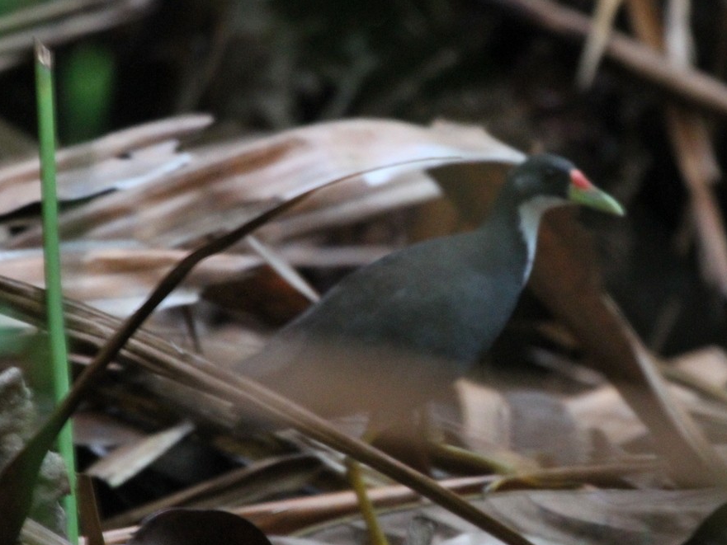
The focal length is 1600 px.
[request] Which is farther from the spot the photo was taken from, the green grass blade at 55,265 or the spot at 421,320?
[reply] the spot at 421,320
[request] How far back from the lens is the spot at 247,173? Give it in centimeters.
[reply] about 114.1 centimeters
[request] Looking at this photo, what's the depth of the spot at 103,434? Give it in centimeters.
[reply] about 109.7 centimeters
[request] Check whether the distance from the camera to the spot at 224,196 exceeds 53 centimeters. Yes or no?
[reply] yes
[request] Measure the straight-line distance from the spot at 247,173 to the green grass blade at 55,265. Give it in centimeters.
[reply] about 35.2 centimeters
